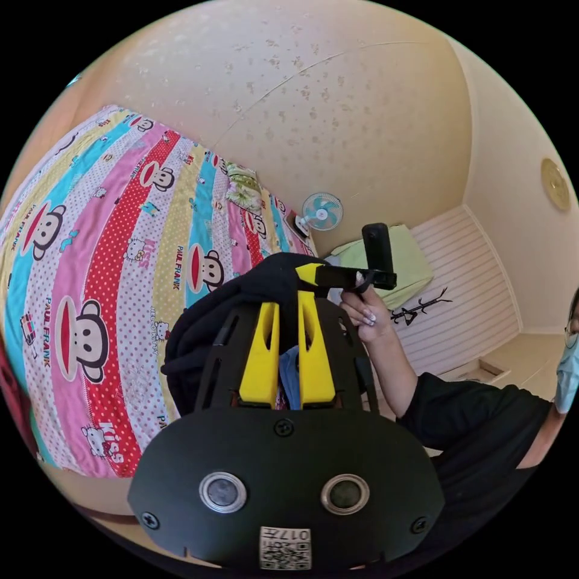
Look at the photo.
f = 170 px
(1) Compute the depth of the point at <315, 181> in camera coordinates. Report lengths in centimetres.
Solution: It's about 120.4 cm away.
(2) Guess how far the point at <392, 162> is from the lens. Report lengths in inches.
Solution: I'd estimate 40.4 in.
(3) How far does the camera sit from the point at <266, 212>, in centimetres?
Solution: Estimated at 107.6 cm.
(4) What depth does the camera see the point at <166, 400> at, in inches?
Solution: About 11.7 in from the camera.
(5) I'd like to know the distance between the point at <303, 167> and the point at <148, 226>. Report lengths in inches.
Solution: Roughly 45.2 in in a straight line.
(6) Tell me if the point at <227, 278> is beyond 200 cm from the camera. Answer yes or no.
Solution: no
